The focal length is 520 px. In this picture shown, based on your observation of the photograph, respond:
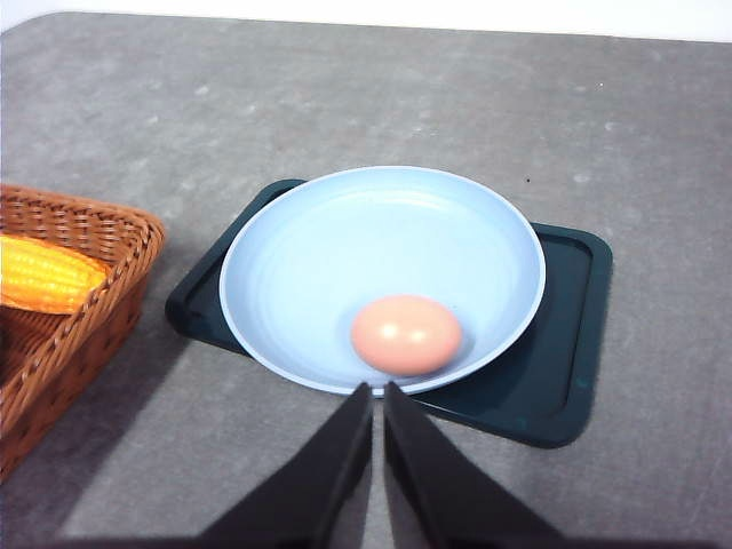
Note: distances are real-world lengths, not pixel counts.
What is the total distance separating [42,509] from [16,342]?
118mm

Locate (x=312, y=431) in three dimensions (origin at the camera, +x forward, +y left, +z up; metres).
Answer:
(0.279, 0.034, -0.085)

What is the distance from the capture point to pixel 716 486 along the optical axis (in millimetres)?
242

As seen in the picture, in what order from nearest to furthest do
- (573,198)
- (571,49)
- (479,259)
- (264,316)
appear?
(264,316) < (479,259) < (573,198) < (571,49)

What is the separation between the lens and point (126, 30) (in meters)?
0.737

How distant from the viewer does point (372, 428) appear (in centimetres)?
10.3

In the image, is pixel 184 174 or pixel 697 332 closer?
pixel 697 332

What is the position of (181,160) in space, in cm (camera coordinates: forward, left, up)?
(48.2, 18.1, 10.5)

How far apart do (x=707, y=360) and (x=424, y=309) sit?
161 millimetres

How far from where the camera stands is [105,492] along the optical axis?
0.868ft

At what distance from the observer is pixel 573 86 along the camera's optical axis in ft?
1.693

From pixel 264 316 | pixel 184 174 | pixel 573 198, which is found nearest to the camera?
pixel 264 316

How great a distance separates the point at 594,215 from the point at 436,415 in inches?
7.92

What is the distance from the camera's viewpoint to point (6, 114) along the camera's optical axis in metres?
0.583

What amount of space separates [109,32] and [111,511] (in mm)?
712

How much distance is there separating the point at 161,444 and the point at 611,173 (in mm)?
373

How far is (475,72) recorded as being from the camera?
55.5cm

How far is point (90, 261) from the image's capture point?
1.080 feet

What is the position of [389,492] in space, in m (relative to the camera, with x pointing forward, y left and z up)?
(0.103, -0.003, -0.043)

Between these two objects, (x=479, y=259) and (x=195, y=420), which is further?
(x=479, y=259)

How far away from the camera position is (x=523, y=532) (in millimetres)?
66

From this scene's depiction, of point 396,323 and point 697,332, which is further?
point 697,332

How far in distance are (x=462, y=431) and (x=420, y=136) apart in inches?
11.53
